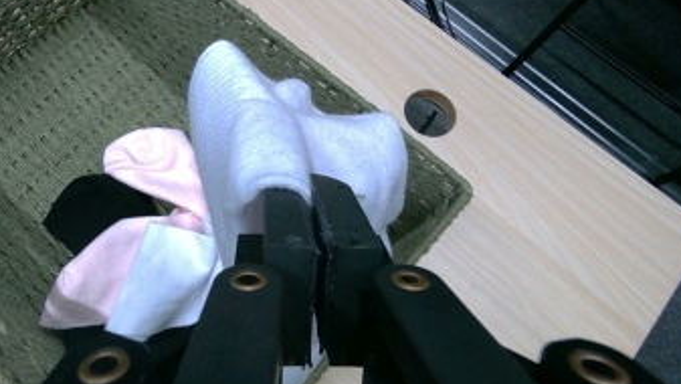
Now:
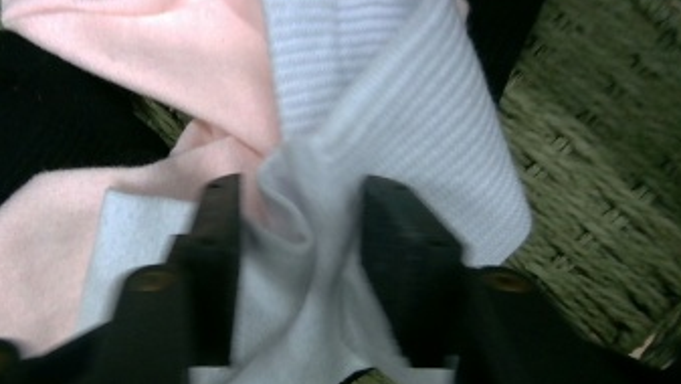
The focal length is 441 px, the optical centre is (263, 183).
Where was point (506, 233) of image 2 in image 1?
hidden
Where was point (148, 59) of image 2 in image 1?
[161, 186]
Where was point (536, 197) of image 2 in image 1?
hidden
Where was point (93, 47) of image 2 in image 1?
[140, 181]
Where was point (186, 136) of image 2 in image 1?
[173, 212]
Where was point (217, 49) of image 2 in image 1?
[186, 183]
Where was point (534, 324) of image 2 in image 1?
on the gripper
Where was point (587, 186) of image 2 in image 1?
hidden
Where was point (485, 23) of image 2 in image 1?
hidden
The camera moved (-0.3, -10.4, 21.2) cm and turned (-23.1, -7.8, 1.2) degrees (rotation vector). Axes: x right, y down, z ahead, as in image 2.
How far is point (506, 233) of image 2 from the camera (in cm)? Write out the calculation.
In image 1: hidden, so can't triangulate
Estimated depth: about 9.7 cm
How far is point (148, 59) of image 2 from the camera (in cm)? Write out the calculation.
In image 1: (161, 186)
Lens distortion: small
Corrected for the turn = (161, 186) rotated by (23.1, 7.8, -1.2) degrees = (216, 2)
Parallax in x = 216 - 148 = 68 px
Pixels from centre = 216 - 263 = -47 px
Depth = (focal length * move right - pixels from centre * move ahead) / parallax = (441 * (-0.3) - (-47) * 21.2) / 68 = (-132.3 - (-996.4)) / 68 = 864.1 / 68 = 12.7 cm
